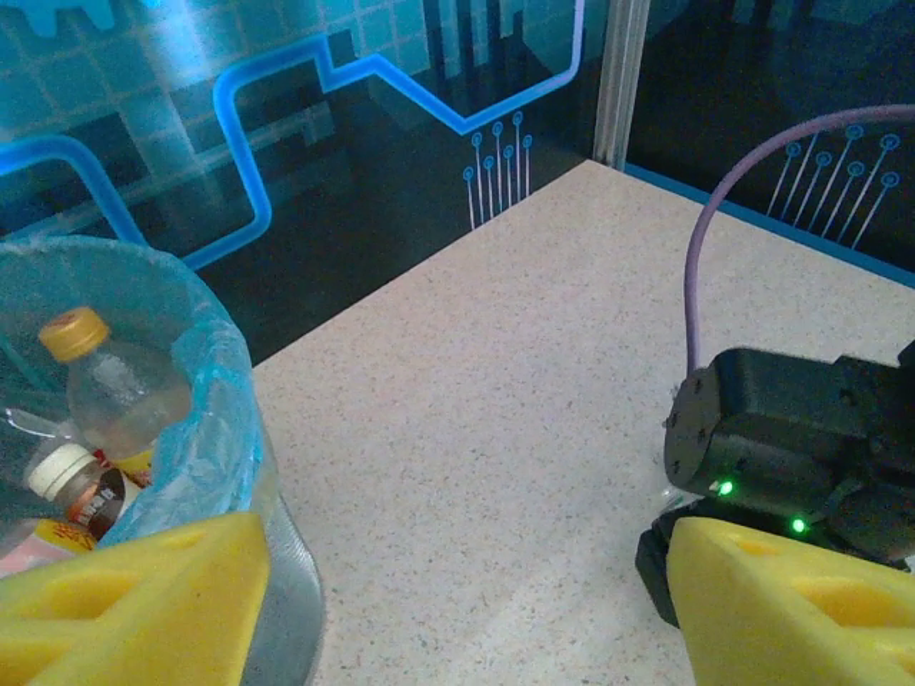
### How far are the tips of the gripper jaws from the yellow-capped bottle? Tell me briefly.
Distance from the claw tips to the yellow-capped bottle is estimated at 30.7 centimetres.

